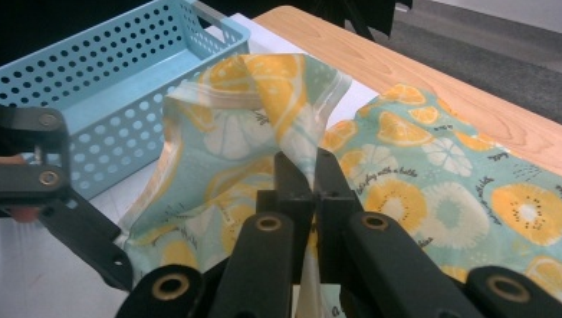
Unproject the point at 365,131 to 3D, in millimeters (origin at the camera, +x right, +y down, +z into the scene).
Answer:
(76, -24, 281)

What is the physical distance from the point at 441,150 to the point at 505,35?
1.522 meters

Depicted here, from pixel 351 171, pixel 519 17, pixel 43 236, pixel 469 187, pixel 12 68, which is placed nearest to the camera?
pixel 469 187

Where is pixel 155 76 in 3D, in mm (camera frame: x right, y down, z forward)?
(-183, -120, 448)

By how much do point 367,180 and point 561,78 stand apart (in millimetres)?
1398

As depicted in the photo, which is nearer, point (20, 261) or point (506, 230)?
point (506, 230)

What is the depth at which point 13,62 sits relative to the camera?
0.369 metres

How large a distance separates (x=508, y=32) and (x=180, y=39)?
59.16 inches

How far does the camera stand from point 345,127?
0.958 ft

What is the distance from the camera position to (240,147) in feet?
0.460

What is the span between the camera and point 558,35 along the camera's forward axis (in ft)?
4.092

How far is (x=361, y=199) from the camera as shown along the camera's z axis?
25.3 centimetres

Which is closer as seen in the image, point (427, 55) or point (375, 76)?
point (375, 76)

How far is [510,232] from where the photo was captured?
21.1cm

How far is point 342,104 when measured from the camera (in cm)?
35.6

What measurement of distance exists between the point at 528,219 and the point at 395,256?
225mm

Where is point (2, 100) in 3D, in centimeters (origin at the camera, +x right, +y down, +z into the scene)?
(-35.0, -7.4, 37.9)

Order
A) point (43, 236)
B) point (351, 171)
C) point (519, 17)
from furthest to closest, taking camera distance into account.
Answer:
point (519, 17)
point (43, 236)
point (351, 171)

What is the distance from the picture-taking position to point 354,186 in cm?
26.1

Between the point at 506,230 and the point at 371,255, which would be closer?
the point at 371,255

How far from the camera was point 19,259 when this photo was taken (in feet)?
0.934

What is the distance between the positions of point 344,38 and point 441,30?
1302mm

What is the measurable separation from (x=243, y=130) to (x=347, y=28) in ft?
5.308
